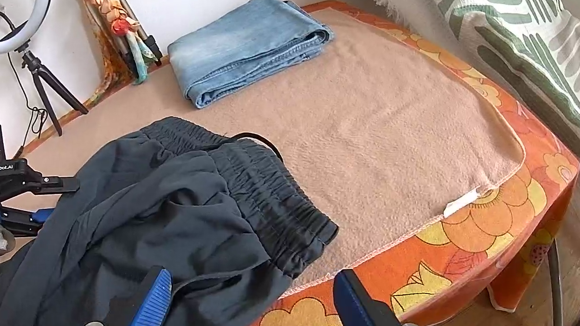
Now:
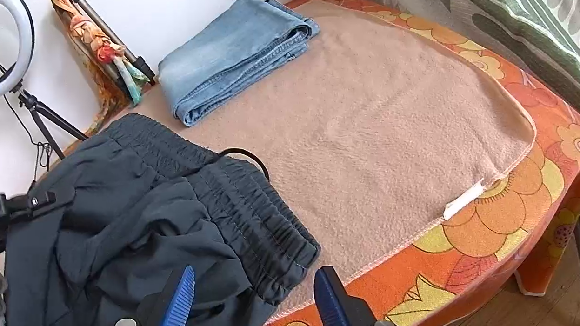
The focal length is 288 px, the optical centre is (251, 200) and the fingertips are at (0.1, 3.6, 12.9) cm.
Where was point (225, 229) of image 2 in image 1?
[243, 205]
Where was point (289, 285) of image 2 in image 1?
[309, 258]
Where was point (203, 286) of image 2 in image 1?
[220, 256]
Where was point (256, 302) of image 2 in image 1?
[275, 274]
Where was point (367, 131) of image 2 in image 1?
[377, 134]
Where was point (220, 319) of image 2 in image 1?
[236, 290]
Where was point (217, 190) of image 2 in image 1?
[239, 167]
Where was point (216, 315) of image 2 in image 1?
[232, 286]
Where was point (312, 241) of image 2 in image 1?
[332, 221]
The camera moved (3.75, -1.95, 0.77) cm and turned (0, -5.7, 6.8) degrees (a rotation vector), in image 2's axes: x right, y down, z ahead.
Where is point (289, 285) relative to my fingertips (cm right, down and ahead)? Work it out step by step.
In image 1: (309, 258)
Lens distortion: small
Corrected for the turn = (309, 258) rotated by (0, 5.7, -6.8) degrees = (346, 250)
Shift in x = 346 - 289 = 57 px
Pixels from centre = 346 - 251 = 95 px
Depth = (focal length * move right - pixels from centre * move ahead) / shift = (288 * 3.75 - 95 * 0.77) / 57 = (1080 - 73.15) / 57 = 1006.85 / 57 = 17.7 cm
Right of the camera: about 2.4 cm
Down from the camera: about 5.4 cm
Offset = (right, down, depth) - fingertips = (2.4, 5.4, 17.7) - (0.1, 3.6, 12.9) = (2.3, 1.8, 4.8) cm
Would closing now pinch that exact spot? no
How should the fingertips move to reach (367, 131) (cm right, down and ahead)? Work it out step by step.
In image 1: (377, 134)
Lens distortion: too large to triangulate
Depth by eye: about 24.6 cm
Right of the camera: about 10.7 cm
Down from the camera: about -6.3 cm
Offset = (right, down, depth) - fingertips = (10.7, -6.3, 24.6) - (0.1, 3.6, 12.9) = (10.6, -9.9, 11.7) cm
Would closing now pinch that exact spot? no
